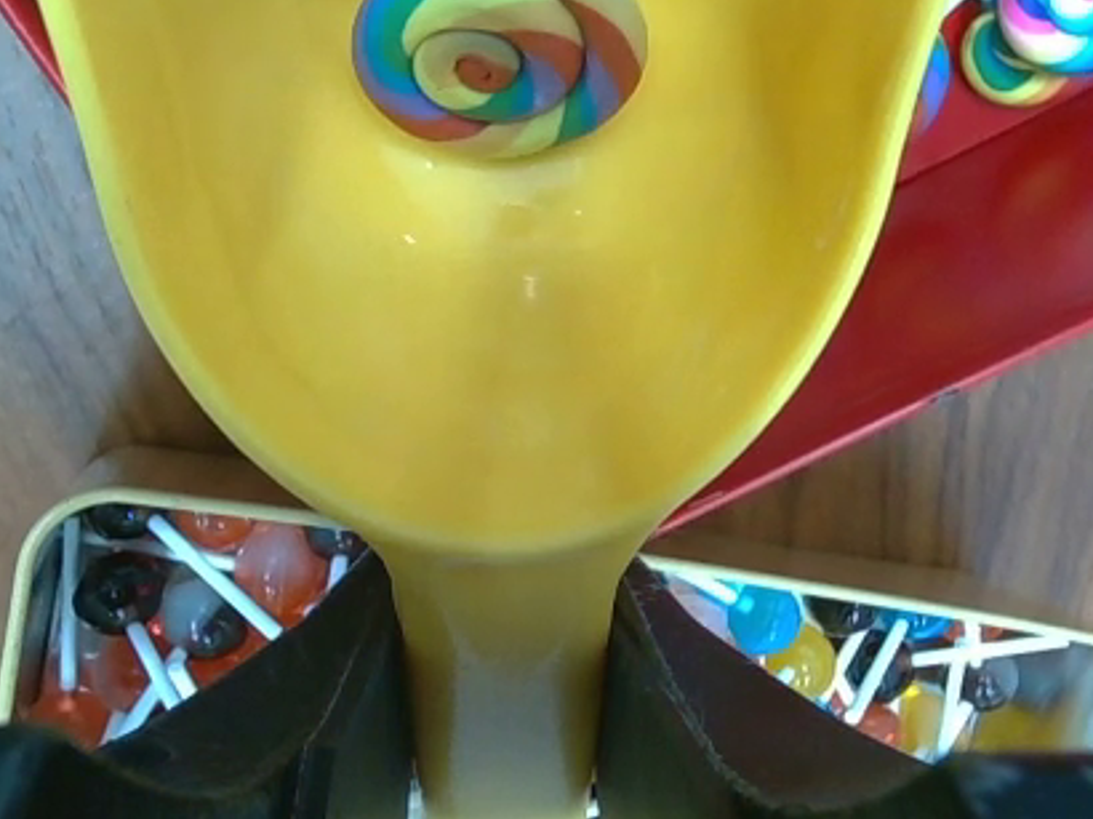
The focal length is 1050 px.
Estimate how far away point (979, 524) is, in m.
0.219
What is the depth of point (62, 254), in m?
0.162
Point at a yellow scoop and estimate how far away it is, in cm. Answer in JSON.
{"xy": [494, 361], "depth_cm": 10.0}
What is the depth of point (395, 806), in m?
0.119
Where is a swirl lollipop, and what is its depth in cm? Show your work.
Location: (510, 60)
Opposite edges: (359, 72), (644, 27)
Span in the image = √((644 − 359)² + (72 − 27)²) = 289 px
Real span ≈ 2.6 cm
Distance from the camera = focal length × real span / span in the image = 1050 × 2.6 / 289 = 9.4 cm
